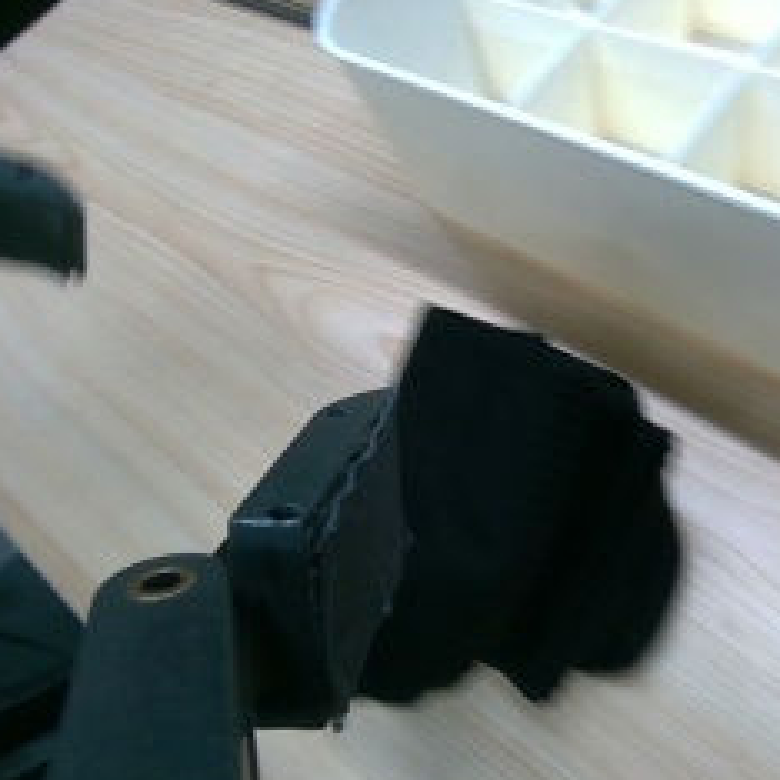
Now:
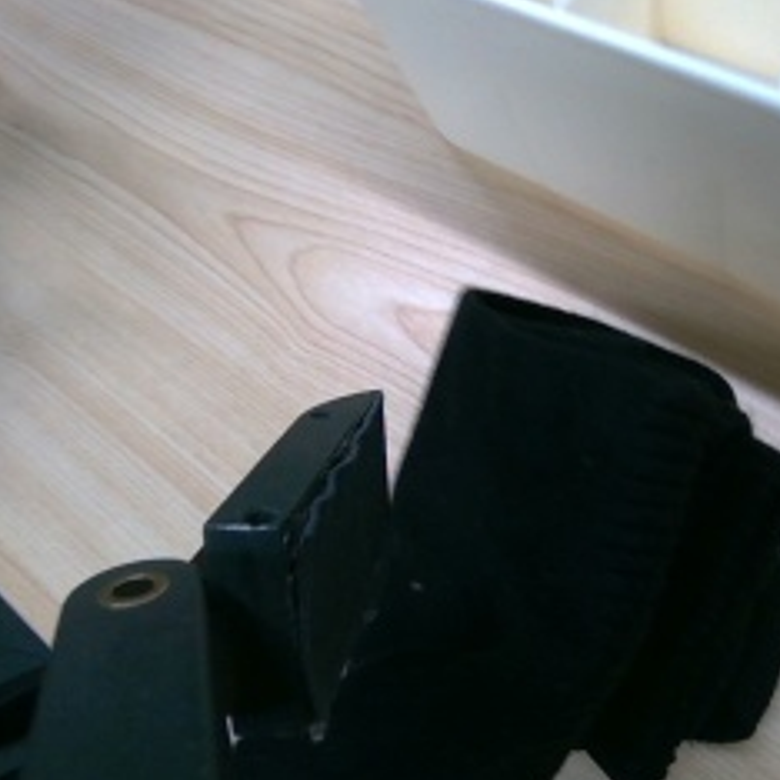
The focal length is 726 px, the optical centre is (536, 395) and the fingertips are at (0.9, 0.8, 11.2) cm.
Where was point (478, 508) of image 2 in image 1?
[429, 479]
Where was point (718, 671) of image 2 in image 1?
[612, 609]
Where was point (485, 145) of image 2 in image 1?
[463, 214]
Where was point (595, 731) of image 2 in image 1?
[502, 650]
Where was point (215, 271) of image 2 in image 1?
[238, 310]
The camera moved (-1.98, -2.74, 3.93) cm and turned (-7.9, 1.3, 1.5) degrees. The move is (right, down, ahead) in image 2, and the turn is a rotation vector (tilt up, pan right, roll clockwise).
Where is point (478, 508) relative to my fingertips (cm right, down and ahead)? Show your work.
Same point in image 1: (429, 479)
Lens distortion: small
Corrected for the turn = (429, 479) rotated by (7.9, -1.3, -1.5) degrees = (414, 382)
Disparity in y = 382 - 508 = -126 px
Pixels from centre = 382 - 395 = -13 px
Depth = (focal length × move down - pixels from centre × move ahead) / disparity = (726 × (-2.74) - (-13) × 3.93) / (-126) = (-1989.24 - (-51.09)) / (-126) = -1938.15 / (-126) = 15.4 cm
Right of the camera = (x - centre x) × depth / focal length = (478 - 536) × 15.4 / 726 = -1.2 cm
Down from the camera = (y - centre y) × depth / focal length = (508 - 395) × 15.4 / 726 = 2.4 cm
Offset = (right, down, depth) - fingertips = (-1.2, 2.4, 15.4) - (0.9, 0.8, 11.2) = (-2.1, 1.6, 4.2) cm
Between the fingers? no
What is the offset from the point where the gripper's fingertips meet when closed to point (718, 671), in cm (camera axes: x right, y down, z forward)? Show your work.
Same point in image 1: (612, 609)
Lens distortion: small
Corrected for the turn = (612, 609) rotated by (7.9, -1.3, -1.5) degrees = (597, 502)
Disparity in y = 502 - 671 = -169 px
Pixels from centre = 502 - 395 = 107 px
Depth = (focal length × move down - pixels from centre × move ahead) / disparity = (726 × (-2.74) - 107 × 3.93) / (-169) = (-1989.24 - 420.51) / (-169) = -2409.75 / (-169) = 14.3 cm
Right of the camera = (x - centre x) × depth / focal length = (718 - 536) × 14.3 / 726 = 3.6 cm
Down from the camera = (y - centre y) × depth / focal length = (671 - 395) × 14.3 / 726 = 5.4 cm
Offset = (right, down, depth) - fingertips = (3.6, 5.4, 14.3) - (0.9, 0.8, 11.2) = (2.7, 4.6, 3.1) cm
Between the fingers? no
